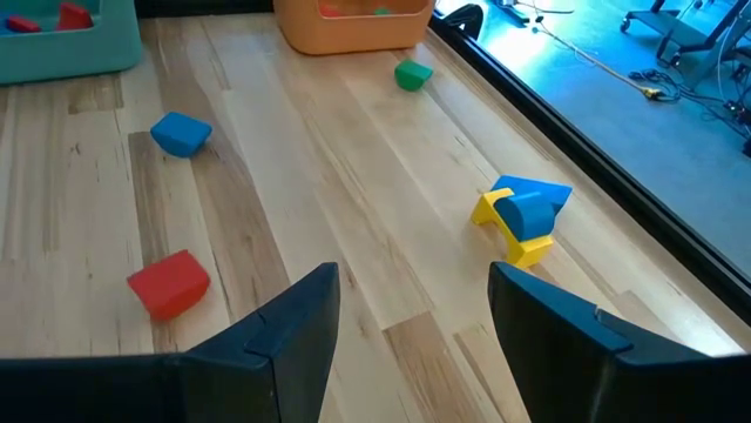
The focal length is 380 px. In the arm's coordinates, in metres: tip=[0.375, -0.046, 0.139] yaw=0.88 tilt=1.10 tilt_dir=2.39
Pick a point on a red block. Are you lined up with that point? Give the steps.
Red block: pixel (170, 283)
Going straight down, the gripper lands at: (367, 416)
Offset right in the picture ≈ -0.124 m
Offset up in the picture ≈ 0.062 m
Picture right, in the arm's axes = (cos(yaw), sin(yaw)) = (cos(0.88), sin(0.88)) = (0.637, 0.771)
Picture up, in the arm's axes = (-sin(yaw), cos(yaw)) = (-0.771, 0.637)
Move = offset right × picture right + offset up × picture up = -0.124 × (0.637, 0.771) + 0.062 × (-0.771, 0.637) = (-0.127, -0.056) m
Target = tip + move = (0.375, -0.046) + (-0.127, -0.056) = (0.248, -0.102) m
Length of the move = √((-0.127)² + (-0.056)²) = 0.139 m
Lined up (within 0.02 m)? 0.139 ≥ 0.02, so no
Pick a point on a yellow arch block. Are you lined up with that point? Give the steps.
Yellow arch block: pixel (528, 252)
Going straight down, the gripper lands at: (367, 416)
Offset right in the picture ≈ 0.113 m
Offset up in the picture ≈ 0.108 m
Picture right, in the arm's axes = (cos(yaw), sin(yaw)) = (cos(0.88), sin(0.88)) = (0.637, 0.771)
Picture up, in the arm's axes = (-sin(yaw), cos(yaw)) = (-0.771, 0.637)
Move = offset right × picture right + offset up × picture up = 0.113 × (0.637, 0.771) + 0.108 × (-0.771, 0.637) = (-0.011, 0.156) m
Target = tip + move = (0.375, -0.046) + (-0.011, 0.156) = (0.364, 0.110) m
Length of the move = √((-0.011)² + 0.156²) = 0.156 m
Lined up (within 0.02 m)? 0.156 ≥ 0.02, so no
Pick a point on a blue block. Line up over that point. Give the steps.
Blue block: pixel (181, 133)
Going straight down, the gripper lands at: (367, 416)
Offset right in the picture ≈ -0.164 m
Offset up in the picture ≈ 0.199 m
Picture right, in the arm's axes = (cos(yaw), sin(yaw)) = (cos(0.88), sin(0.88)) = (0.637, 0.771)
Picture up, in the arm's axes = (-sin(yaw), cos(yaw)) = (-0.771, 0.637)
Move = offset right × picture right + offset up × picture up = -0.164 × (0.637, 0.771) + 0.199 × (-0.771, 0.637) = (-0.258, 0.000) m
Target = tip + move = (0.375, -0.046) + (-0.258, 0.000) = (0.117, -0.046) m
Length of the move = √((-0.258)² + 0.000²) = 0.258 m
Lined up already (within 0.02 m)? 0.258 ≥ 0.02, so no
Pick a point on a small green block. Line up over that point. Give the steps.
Small green block: pixel (413, 74)
Going straight down, the gripper lands at: (367, 416)
Offset right in the picture ≈ 0.038 m
Offset up in the picture ≈ 0.344 m
Picture right, in the arm's axes = (cos(yaw), sin(yaw)) = (cos(0.88), sin(0.88)) = (0.637, 0.771)
Picture up, in the arm's axes = (-sin(yaw), cos(yaw)) = (-0.771, 0.637)
Move = offset right × picture right + offset up × picture up = 0.038 × (0.637, 0.771) + 0.344 × (-0.771, 0.637) = (-0.241, 0.248) m
Target = tip + move = (0.375, -0.046) + (-0.241, 0.248) = (0.134, 0.202) m
Length of the move = √((-0.241)² + 0.248²) = 0.346 m
Lined up already (within 0.02 m)? 0.346 ≥ 0.02, so no
